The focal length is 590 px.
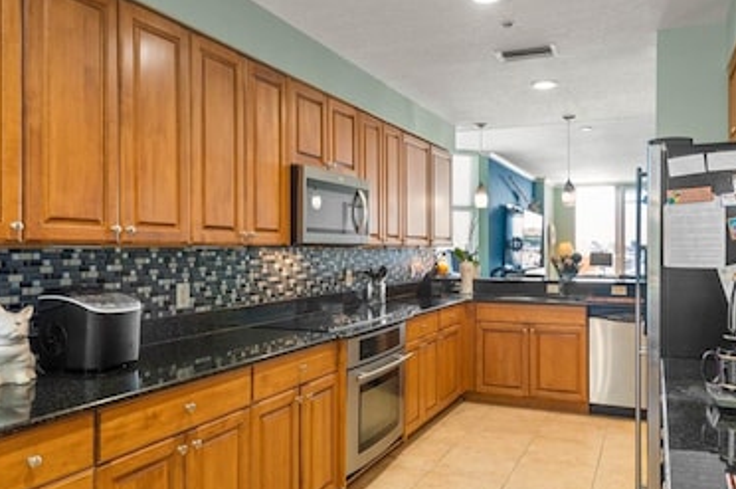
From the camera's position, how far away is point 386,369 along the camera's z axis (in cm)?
343

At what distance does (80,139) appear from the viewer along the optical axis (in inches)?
85.0

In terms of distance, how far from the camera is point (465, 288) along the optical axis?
5.36 metres

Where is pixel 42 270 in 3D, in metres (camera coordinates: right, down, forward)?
(-1.21, 0.10, 2.31)

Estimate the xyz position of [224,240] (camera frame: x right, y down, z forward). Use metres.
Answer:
(-0.65, -0.01, 2.79)

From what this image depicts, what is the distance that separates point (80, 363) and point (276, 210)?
1.29m

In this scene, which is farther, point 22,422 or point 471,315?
point 471,315

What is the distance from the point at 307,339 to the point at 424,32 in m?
1.87

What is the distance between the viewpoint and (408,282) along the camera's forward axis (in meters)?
5.20

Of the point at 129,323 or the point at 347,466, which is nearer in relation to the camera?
the point at 129,323

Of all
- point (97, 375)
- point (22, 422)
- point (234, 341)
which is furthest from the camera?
point (234, 341)

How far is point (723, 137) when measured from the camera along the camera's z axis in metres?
3.16

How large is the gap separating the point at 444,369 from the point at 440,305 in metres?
0.50

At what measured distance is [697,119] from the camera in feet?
10.6

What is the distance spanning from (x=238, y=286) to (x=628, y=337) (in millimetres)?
2984

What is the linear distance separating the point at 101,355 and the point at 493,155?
6.92m

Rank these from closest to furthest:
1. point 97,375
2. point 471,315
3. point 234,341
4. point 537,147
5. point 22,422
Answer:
point 22,422 < point 97,375 < point 234,341 < point 471,315 < point 537,147

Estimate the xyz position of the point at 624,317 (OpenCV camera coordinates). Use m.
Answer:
(2.00, 0.57, 4.41)

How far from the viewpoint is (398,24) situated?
3313 mm

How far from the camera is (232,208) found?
2.85 meters

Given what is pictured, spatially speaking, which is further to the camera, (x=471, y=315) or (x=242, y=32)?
(x=471, y=315)

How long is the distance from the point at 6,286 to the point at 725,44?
3602 mm

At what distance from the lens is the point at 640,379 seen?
2815 millimetres
